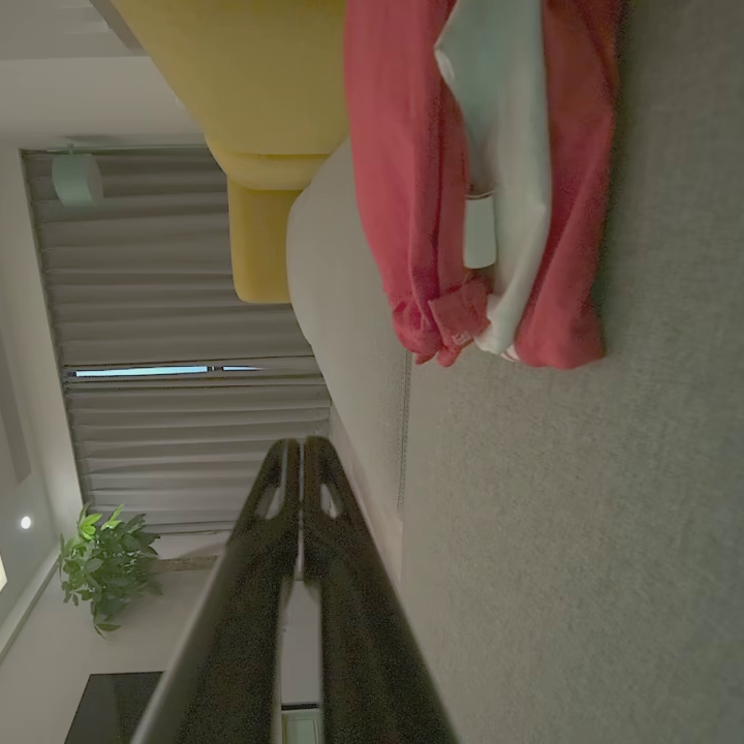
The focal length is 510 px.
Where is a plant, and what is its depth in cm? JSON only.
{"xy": [110, 551], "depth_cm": 339.4}
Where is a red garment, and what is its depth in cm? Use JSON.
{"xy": [559, 332], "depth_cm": 16.7}
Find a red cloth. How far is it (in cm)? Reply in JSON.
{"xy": [407, 130], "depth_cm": 17.2}
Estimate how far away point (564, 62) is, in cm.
14.9
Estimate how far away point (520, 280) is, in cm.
17.8
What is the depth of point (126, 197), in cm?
340.9
